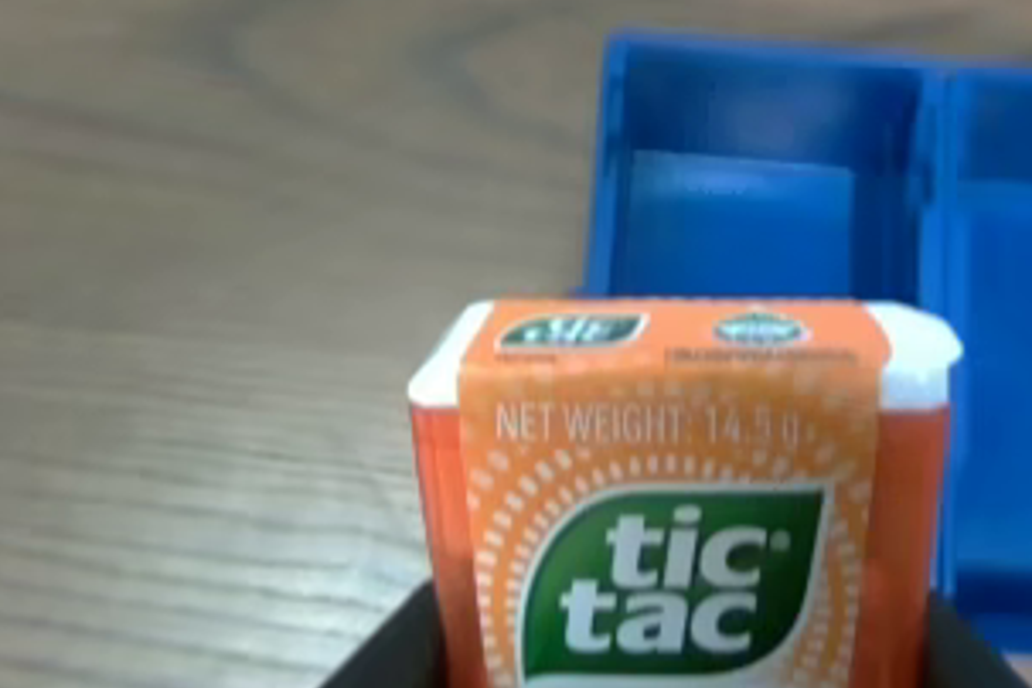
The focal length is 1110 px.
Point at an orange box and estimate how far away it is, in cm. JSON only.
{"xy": [679, 447], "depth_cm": 6.7}
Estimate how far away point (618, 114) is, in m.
0.32
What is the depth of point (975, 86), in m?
0.33
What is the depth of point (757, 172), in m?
0.39
